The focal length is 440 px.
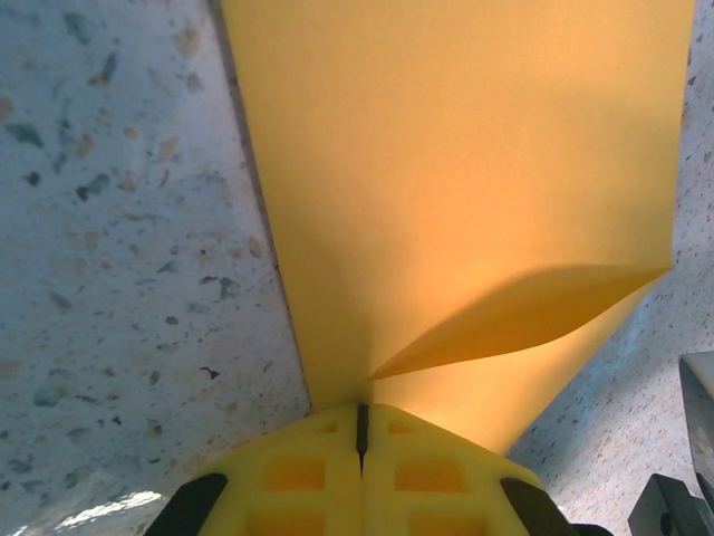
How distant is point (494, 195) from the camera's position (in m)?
0.088

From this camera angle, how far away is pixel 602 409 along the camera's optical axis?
16.7 cm

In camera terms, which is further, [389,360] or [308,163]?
[389,360]

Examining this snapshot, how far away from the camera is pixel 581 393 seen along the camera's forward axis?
5.92 inches

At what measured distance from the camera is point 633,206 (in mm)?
118

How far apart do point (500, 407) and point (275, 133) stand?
98 mm

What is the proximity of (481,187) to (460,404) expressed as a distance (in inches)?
2.23

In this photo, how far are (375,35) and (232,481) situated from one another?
0.067 m

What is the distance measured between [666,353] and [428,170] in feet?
0.540

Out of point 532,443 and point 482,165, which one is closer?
point 482,165

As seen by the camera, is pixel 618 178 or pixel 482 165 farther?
pixel 618 178

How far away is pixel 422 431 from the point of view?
7.6 cm

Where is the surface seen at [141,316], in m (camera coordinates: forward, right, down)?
(0.061, -0.031, 0.007)

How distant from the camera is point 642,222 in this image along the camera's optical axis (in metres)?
0.124

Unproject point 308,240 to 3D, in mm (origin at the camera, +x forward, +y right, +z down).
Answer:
(70, -8, -4)

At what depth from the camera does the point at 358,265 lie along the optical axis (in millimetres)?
77

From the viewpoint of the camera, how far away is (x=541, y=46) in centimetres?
7.9
